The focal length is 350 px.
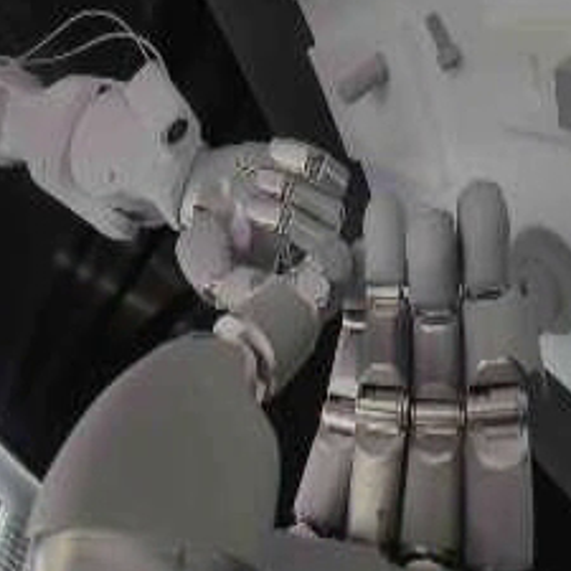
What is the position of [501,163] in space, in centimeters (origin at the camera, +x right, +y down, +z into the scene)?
(13.8, -6.6, 19.1)

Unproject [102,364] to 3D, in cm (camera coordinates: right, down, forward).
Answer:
(-89.2, 29.0, 149.2)

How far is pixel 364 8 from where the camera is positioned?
23.5cm

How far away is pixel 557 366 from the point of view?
21.5 cm

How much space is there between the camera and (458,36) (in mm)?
170

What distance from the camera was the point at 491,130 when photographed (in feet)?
0.610

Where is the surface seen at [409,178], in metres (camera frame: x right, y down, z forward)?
(0.117, -0.083, 0.307)

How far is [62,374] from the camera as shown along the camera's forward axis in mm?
1419

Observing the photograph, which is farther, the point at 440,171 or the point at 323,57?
the point at 323,57

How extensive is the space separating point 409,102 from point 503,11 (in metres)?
0.111

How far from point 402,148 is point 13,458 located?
221.2 cm

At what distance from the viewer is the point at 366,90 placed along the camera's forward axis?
0.235 m

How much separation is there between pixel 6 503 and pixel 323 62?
2107 mm

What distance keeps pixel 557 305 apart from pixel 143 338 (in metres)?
1.593

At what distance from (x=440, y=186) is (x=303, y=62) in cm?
24.2

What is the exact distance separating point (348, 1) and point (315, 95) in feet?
0.635

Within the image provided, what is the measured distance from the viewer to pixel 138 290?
54.49 inches

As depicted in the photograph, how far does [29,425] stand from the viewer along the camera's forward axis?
1458 mm

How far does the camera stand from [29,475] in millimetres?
1537
